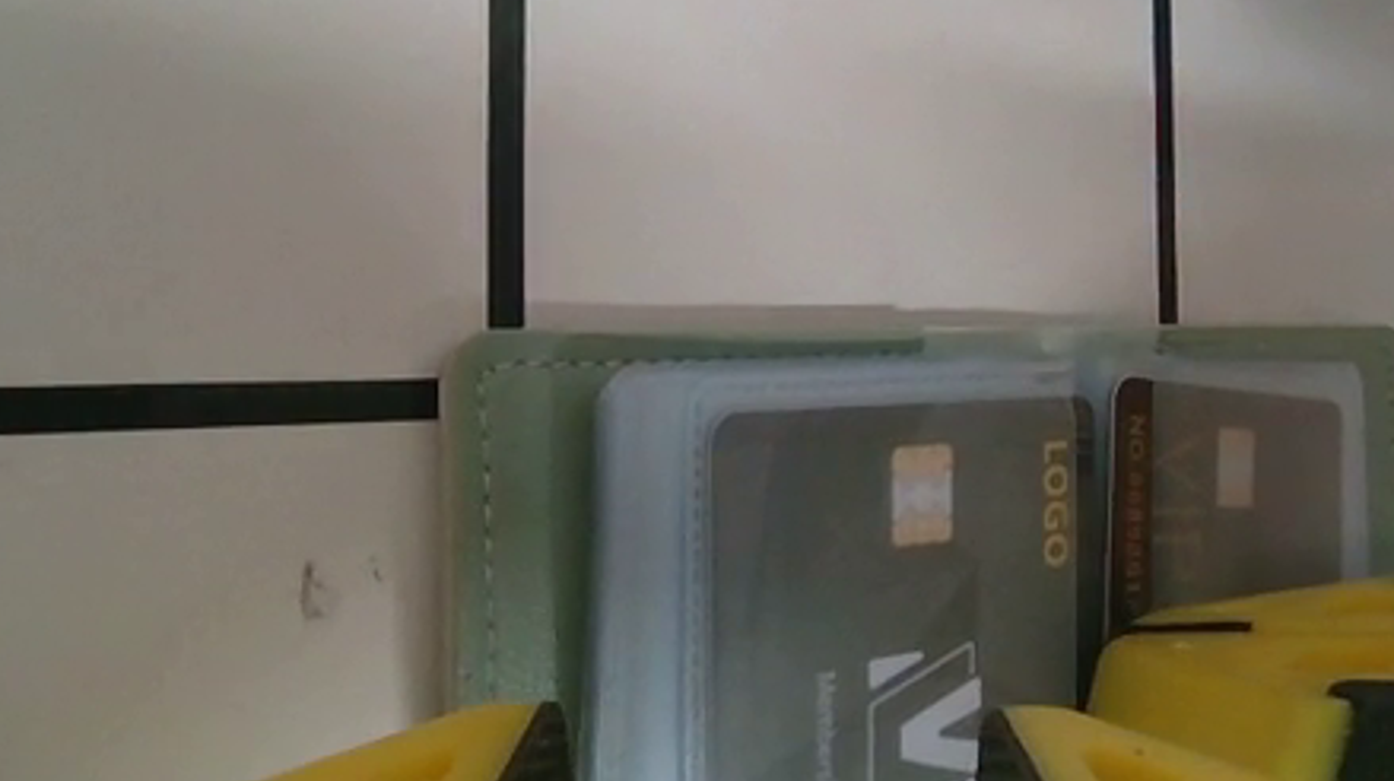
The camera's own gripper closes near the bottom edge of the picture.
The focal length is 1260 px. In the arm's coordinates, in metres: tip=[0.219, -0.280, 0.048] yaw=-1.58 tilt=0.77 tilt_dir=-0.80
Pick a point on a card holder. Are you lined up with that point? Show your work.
Card holder: pixel (512, 471)
Where the gripper would land if lowered vertically: (582, 677)
Gap right in the image ≈ -0.005 m
Gap up in the image ≈ 0.020 m
Image right, in the arm's axes = (cos(yaw), sin(yaw)) = (cos(-1.58), sin(-1.58)) = (-0.009, -1.000)
Image up, in the arm's axes = (-sin(yaw), cos(yaw)) = (1.000, -0.009)
Move = gap right · image right + gap up · image up = -0.005 · (-0.009, -1.000) + 0.020 · (1.000, -0.009) = (0.020, 0.005) m
Target = tip + move = (0.219, -0.280) + (0.020, 0.005) = (0.239, -0.275) m
Distance to move = √(0.020² + 0.005²) = 0.021 m
Lined up (within 0.02 m)? 0.021 ≥ 0.02, so no
